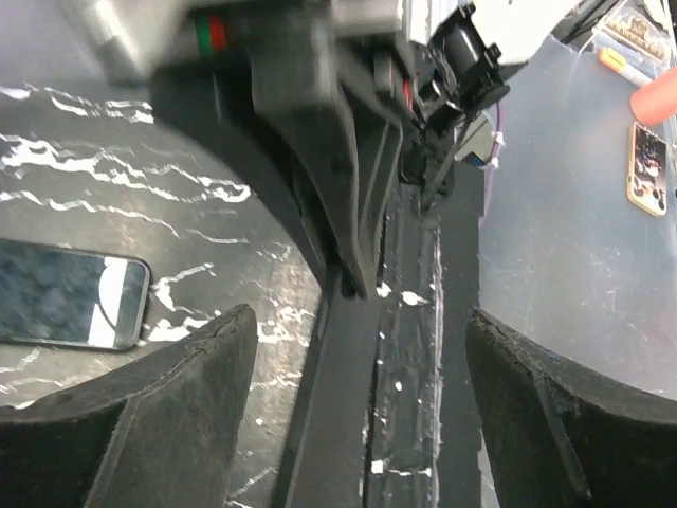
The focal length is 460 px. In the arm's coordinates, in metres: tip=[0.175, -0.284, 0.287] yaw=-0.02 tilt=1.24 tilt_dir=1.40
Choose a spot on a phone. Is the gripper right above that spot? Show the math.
Phone: pixel (14, 291)
Where the gripper would land: (323, 329)
Error right in the picture ≈ -0.161 m
Error up in the picture ≈ 0.051 m
Picture right, in the arm's axes = (cos(yaw), sin(yaw)) = (cos(-0.02), sin(-0.02)) = (1.000, -0.020)
Picture up, in the arm's axes = (-sin(yaw), cos(yaw)) = (0.020, 1.000)
Move = error right * picture right + error up * picture up = -0.161 * (1.000, -0.020) + 0.051 * (0.020, 1.000) = (-0.160, 0.054) m
New position = tip + move = (0.175, -0.284) + (-0.160, 0.054) = (0.015, -0.230) m
Length of the move = sqrt((-0.160)^2 + 0.054^2) = 0.169 m
Lined up (within 0.02 m)? 0.169 >= 0.02, so no
